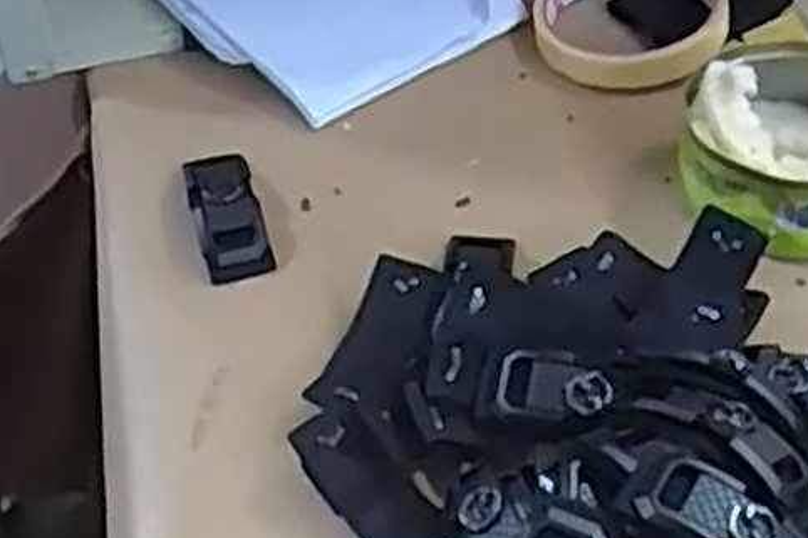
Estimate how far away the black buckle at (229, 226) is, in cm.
48.4
